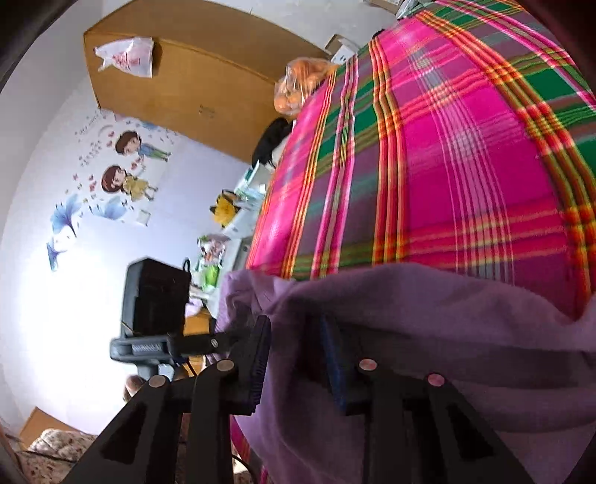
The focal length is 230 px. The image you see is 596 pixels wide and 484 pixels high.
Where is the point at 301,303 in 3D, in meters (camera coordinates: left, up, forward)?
(-0.004, -0.028, 0.147)

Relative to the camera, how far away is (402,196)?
0.140m

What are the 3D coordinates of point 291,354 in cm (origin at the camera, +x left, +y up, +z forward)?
(0.3, -6.1, 14.2)

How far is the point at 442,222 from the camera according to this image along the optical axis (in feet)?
0.354

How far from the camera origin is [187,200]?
1385 mm

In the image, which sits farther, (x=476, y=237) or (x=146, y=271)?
(x=146, y=271)

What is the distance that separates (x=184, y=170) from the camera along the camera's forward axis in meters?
1.366

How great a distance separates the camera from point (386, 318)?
0.372ft

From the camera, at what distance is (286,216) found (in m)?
0.312

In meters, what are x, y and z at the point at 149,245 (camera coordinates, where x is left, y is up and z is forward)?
(0.951, 0.104, 1.276)

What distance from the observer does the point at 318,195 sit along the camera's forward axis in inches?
9.85

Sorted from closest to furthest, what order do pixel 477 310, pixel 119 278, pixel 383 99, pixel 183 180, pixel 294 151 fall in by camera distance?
pixel 477 310
pixel 383 99
pixel 294 151
pixel 119 278
pixel 183 180

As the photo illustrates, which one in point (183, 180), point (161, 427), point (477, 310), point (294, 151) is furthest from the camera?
point (183, 180)

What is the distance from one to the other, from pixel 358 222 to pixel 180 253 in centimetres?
144.2

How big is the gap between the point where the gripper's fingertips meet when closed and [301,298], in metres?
0.022

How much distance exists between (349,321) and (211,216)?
4.924ft

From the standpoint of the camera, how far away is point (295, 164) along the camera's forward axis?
13.94 inches

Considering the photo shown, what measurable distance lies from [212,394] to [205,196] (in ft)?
5.183

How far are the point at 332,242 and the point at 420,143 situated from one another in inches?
4.44

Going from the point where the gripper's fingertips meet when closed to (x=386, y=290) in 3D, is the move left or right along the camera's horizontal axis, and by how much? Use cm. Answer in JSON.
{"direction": "right", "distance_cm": 4.7}

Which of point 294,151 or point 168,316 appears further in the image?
point 294,151

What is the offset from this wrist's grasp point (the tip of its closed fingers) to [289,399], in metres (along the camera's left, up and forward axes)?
(0.005, -0.053, 0.001)

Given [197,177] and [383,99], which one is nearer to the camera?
[383,99]

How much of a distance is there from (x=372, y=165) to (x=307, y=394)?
0.609ft

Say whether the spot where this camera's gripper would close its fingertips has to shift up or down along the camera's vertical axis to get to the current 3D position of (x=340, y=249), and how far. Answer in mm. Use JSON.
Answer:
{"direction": "up", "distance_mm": 46}

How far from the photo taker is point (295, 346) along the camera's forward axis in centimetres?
14.4

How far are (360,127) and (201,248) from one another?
1.320 m
